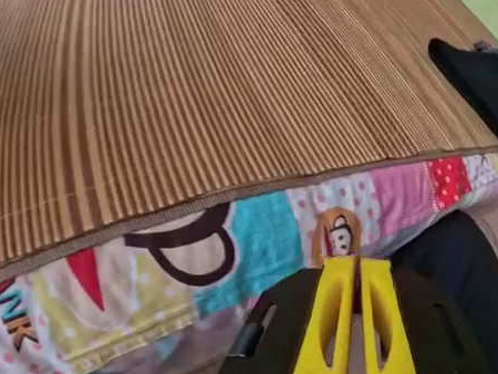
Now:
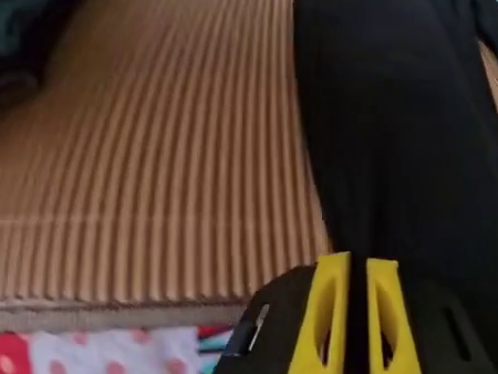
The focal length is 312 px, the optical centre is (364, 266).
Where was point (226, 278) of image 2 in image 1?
[7, 245]
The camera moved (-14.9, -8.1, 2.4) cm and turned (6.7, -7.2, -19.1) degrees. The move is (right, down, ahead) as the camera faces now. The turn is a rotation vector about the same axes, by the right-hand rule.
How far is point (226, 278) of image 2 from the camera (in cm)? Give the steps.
Same point in image 1: (7, 245)
Lens distortion: too large to triangulate
Estimated depth ≈ 13.9 cm
